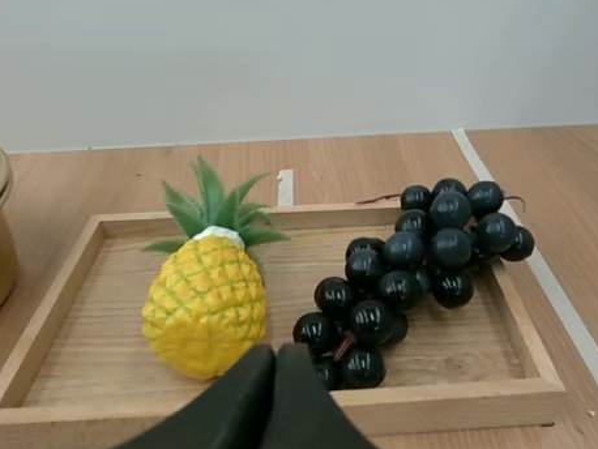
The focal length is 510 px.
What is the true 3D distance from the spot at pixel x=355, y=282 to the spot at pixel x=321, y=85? That's roughly 25.6 centimetres.
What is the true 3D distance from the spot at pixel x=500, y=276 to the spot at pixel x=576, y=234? That's roughly 10.5 centimetres.
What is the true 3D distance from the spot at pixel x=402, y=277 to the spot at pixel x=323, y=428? That's roughly 17.5 centimetres.
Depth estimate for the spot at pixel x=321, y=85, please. 45.8 centimetres.
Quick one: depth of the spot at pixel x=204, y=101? It's 46.9 centimetres away.
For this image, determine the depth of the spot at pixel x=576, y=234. The depth is 33.8 centimetres.
